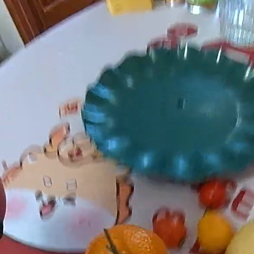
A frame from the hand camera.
Query: The small orange fruit near x=215, y=231 vs the spot at pixel x=122, y=118, which is nearer the lens? Return JSON.
Result: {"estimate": "small orange fruit near x=215, y=231"}
Query: Could you figure out which of the spot at pixel x=103, y=24 and the spot at pixel x=210, y=150 is farther away? Return JSON.
Result: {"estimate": "spot at pixel x=103, y=24"}
Query: What is the distance between the camera and the spot at pixel x=22, y=185 in cm? Roughly is fine. Return JSON.
Result: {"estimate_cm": 30}
Query: What's the range from the camera to the spot at pixel x=59, y=69 in cm? Roughly is fine. Return JSON.
Result: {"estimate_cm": 46}
Query: Camera-to-spot at pixel x=144, y=17 range in cm? Roughly is fine. Return JSON.
Result: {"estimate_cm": 55}
Query: What's the distance to the spot at pixel x=199, y=35 from the camera position in cm? Roughly is fine. Return JSON.
Result: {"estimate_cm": 47}
